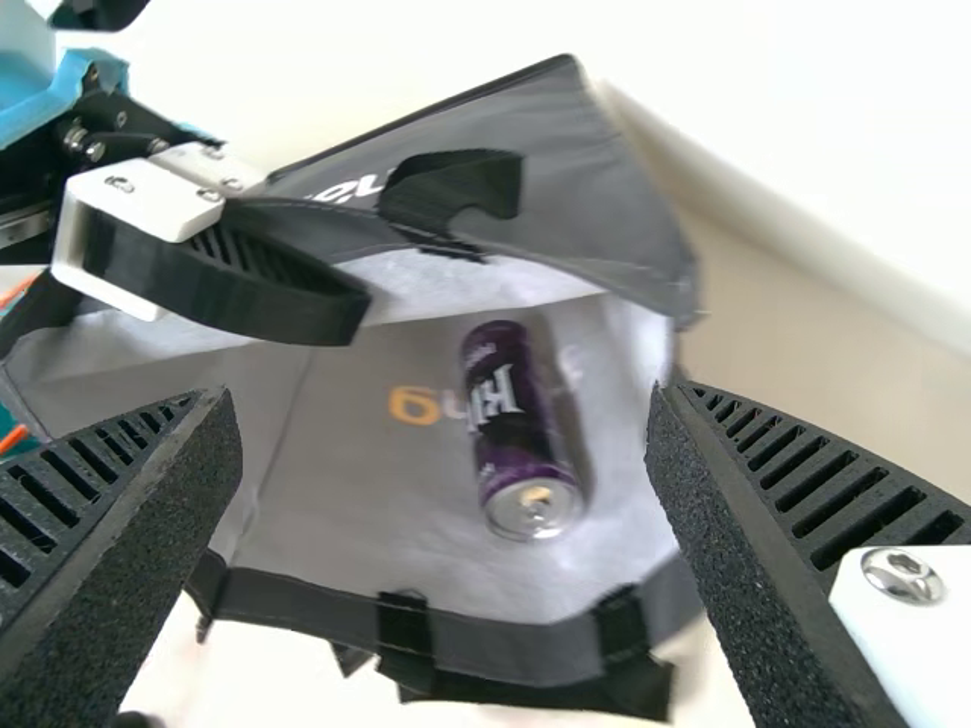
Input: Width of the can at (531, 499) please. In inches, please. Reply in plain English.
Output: The can at (531, 499) has a width of 2.0 inches.
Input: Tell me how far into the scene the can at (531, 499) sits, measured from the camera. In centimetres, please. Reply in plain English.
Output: The distance from the camera to the can at (531, 499) is 32.9 centimetres.
